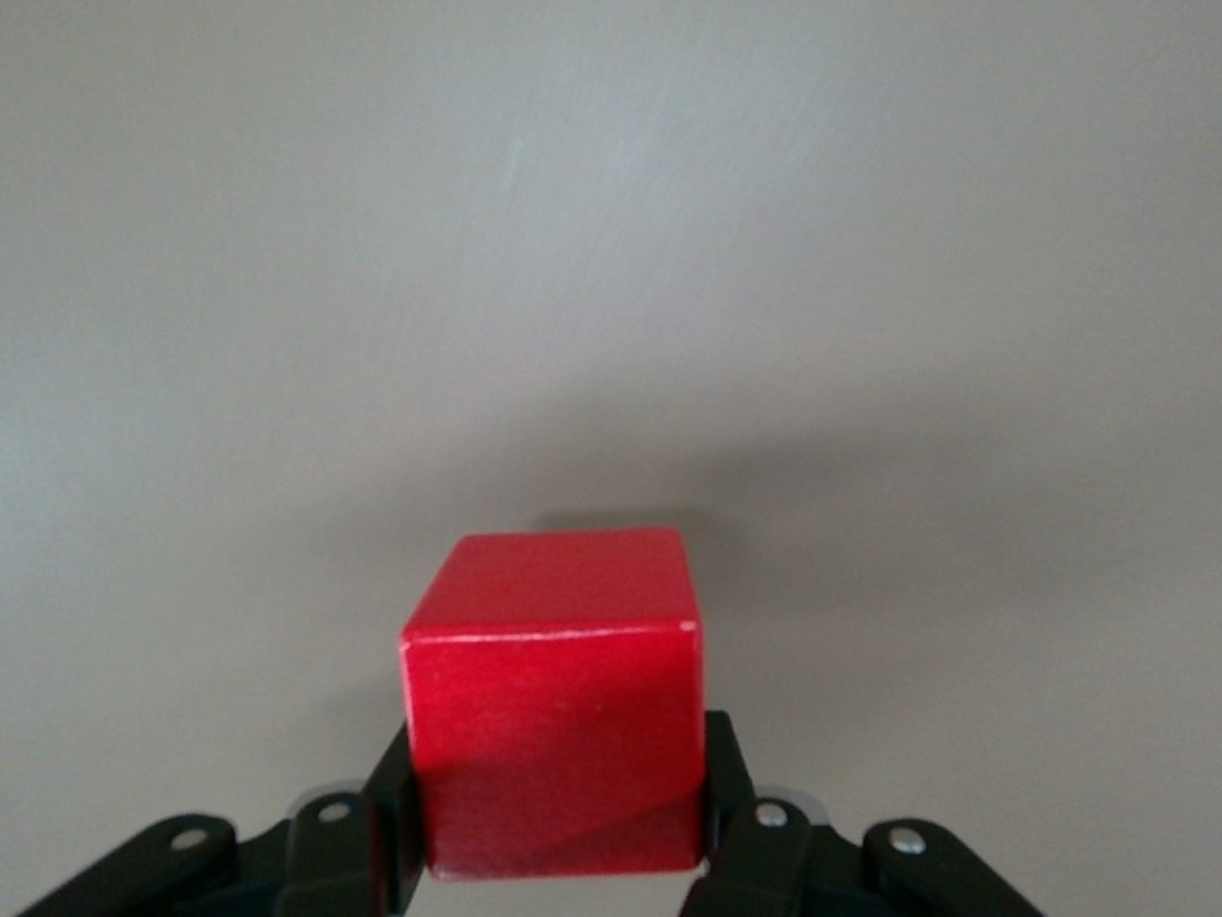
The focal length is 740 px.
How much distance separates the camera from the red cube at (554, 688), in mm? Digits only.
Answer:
119
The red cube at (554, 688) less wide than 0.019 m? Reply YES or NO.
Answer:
NO
